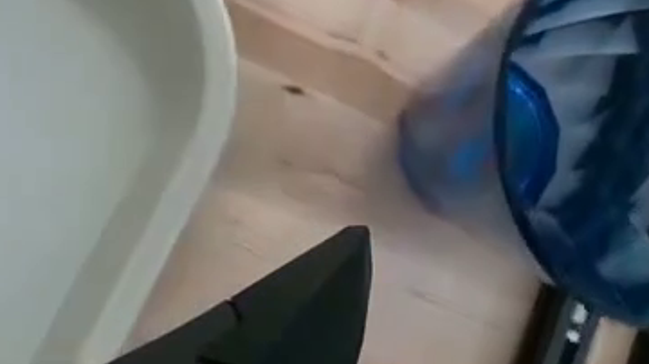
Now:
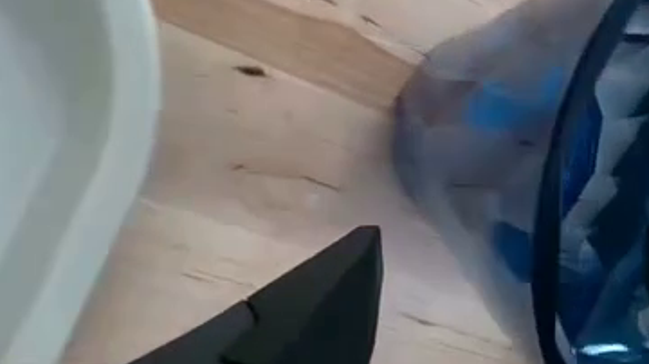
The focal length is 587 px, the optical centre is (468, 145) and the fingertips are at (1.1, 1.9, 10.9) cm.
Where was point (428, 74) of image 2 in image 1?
[426, 90]
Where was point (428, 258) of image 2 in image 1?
[429, 243]
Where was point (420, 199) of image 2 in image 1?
[422, 191]
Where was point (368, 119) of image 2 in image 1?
[379, 129]
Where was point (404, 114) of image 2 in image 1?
[408, 122]
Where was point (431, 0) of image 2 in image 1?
[428, 41]
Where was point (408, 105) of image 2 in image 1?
[411, 114]
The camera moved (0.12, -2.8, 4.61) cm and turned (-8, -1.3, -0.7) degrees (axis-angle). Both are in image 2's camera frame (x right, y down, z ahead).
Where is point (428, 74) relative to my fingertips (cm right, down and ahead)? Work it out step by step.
In image 1: (426, 90)
Lens distortion: small
Without the rotation = (426, 90) rotated by (8, 1.3, 0.7) degrees = (440, 5)
Disparity in y = 5 − 74 = -69 px
Pixels from centre = 5 − 145 = -140 px
Depth = (focal length × move down − pixels from centre × move ahead) / disparity = (587 × (-2.8) − (-140) × 4.61) / (-69) = (-1643.6 − (-645.4)) / (-69) = -998.2 / (-69) = 14.5 cm
Right of the camera = (x − centre x) × depth / focal length = (428 − 468) × 14.5 / 587 = -1.0 cm
Down from the camera = (y − centre y) × depth / focal length = (74 − 145) × 14.5 / 587 = -1.8 cm
From the fingertips = (right, down, depth) − fingertips = (-1.0, -1.8, 14.5) − (1.1, 1.9, 10.9) = (-2.1, -3.7, 3.6) cm
Between the fingers? no
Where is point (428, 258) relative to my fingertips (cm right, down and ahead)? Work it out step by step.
In image 1: (429, 243)
Lens distortion: small
Without the rotation = (429, 243) rotated by (8, 1.3, 0.7) degrees = (442, 160)
Disparity in y = 160 − 258 = -98 px
Pixels from centre = 160 − 145 = 15 px
Depth = (focal length × move down − pixels from centre × move ahead) / disparity = (587 × (-2.8) − 15 × 4.61) / (-98) = (-1643.6 − 69.15) / (-98) = -1712.75 / (-98) = 17.5 cm
Right of the camera = (x − centre x) × depth / focal length = (428 − 468) × 17.5 / 587 = -1.2 cm
Down from the camera = (y − centre y) × depth / focal length = (258 − 145) × 17.5 / 587 = 3.4 cm
From the fingertips = (right, down, depth) − fingertips = (-1.2, 3.4, 17.5) − (1.1, 1.9, 10.9) = (-2.3, 1.5, 6.6) cm
Between the fingers? no
